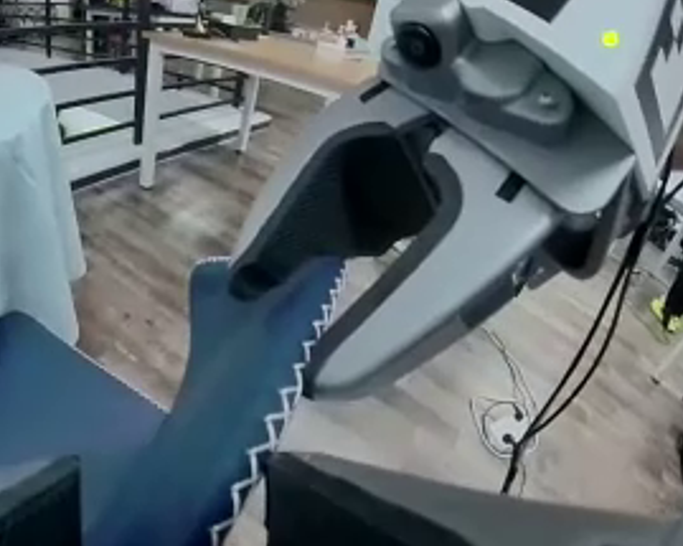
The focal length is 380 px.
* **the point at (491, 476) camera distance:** 118.7 cm
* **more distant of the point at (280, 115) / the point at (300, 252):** The point at (280, 115)
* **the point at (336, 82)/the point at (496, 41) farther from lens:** The point at (336, 82)
